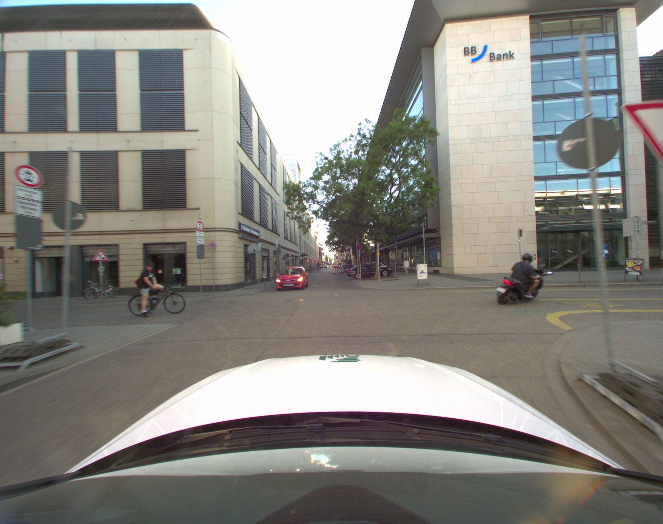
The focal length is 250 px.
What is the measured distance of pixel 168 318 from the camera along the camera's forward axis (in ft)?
24.9

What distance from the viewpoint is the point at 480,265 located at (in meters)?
20.7

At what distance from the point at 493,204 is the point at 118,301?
26.8 m

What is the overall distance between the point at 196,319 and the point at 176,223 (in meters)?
12.5

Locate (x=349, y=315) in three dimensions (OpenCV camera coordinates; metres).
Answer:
(0.37, 1.54, 6.99)

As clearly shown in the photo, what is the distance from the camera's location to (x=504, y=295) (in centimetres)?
763

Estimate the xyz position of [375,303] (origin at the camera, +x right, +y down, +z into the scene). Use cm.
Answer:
(139, 149, 879)

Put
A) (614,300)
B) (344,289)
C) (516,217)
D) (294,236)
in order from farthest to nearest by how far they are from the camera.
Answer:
(294,236)
(516,217)
(344,289)
(614,300)

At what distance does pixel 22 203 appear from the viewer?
21.9 feet

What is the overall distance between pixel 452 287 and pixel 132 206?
2143 centimetres

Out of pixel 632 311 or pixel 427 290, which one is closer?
pixel 632 311

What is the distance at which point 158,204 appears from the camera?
55.9 feet

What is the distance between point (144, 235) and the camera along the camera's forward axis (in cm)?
1698

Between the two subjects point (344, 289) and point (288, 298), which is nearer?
point (288, 298)

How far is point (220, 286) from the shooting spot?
55.3 ft

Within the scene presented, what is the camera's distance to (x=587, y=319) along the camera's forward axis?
19.2ft

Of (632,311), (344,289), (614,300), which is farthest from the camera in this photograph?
(344,289)

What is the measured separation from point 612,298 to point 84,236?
1103 inches

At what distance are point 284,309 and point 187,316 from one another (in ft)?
9.89

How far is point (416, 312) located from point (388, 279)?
1371 cm

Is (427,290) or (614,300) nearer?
(614,300)

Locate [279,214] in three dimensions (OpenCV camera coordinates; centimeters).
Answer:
(-764, -615, 3356)

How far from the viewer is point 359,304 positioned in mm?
8610
